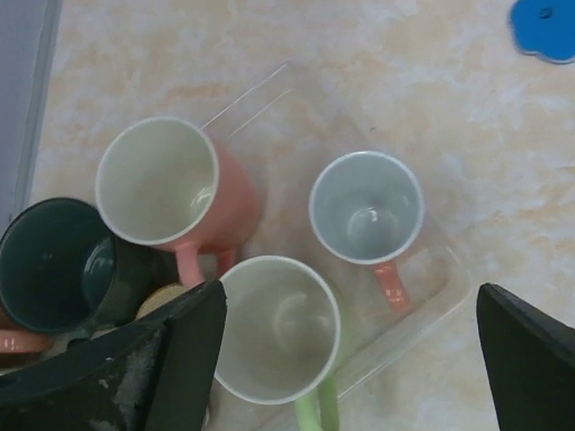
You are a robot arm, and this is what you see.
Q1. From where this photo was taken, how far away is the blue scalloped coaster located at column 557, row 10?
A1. 0.361 m.

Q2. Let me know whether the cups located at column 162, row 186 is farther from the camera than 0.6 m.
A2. Nope.

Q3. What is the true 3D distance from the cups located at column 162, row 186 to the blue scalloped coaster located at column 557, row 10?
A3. 0.336 m.

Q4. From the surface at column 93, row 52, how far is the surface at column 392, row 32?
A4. 0.273 m.

